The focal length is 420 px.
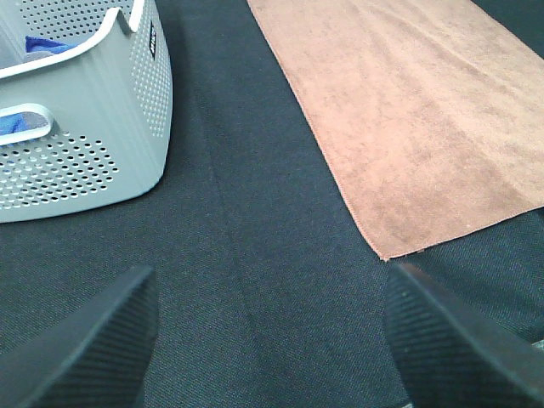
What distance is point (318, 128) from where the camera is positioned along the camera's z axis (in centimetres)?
51.7

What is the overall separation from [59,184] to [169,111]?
0.532ft

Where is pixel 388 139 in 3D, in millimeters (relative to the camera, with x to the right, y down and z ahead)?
(139, -54, 493)

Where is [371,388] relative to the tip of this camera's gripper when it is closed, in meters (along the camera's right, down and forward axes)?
(0.078, 0.125, 0.206)

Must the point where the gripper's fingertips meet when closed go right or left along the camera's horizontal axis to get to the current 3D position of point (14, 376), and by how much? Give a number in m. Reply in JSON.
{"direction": "left", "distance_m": 0.040}

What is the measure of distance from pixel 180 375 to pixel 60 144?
22.9 cm

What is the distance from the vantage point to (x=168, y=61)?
1.926ft

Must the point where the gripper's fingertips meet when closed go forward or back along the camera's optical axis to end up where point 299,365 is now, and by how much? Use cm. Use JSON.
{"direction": "forward", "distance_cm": 22.2}

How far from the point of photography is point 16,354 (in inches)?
2.92

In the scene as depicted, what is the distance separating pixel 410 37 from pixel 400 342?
593 millimetres

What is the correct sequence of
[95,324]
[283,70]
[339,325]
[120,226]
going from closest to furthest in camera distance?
[95,324]
[339,325]
[120,226]
[283,70]

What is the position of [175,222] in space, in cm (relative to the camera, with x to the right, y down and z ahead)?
(-10.1, 3.9, 44.8)

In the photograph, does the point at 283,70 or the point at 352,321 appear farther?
the point at 283,70

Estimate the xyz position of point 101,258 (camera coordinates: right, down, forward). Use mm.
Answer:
(-171, 75, 429)

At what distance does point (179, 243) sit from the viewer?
43.0cm

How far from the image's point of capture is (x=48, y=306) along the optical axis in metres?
0.401

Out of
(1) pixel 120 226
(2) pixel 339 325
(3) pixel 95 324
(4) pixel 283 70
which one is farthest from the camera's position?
(4) pixel 283 70

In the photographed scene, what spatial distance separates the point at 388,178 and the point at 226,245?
0.618ft

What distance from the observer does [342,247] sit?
1.338 feet

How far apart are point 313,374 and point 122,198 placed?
0.270 metres

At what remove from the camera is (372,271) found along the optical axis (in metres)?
0.389

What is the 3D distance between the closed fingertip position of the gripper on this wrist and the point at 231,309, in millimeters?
273

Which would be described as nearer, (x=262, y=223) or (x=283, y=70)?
(x=262, y=223)

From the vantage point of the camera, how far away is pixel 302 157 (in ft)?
1.606

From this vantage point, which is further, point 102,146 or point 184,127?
point 184,127

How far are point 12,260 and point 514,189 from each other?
52.0 centimetres

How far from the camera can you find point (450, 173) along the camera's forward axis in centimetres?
45.1
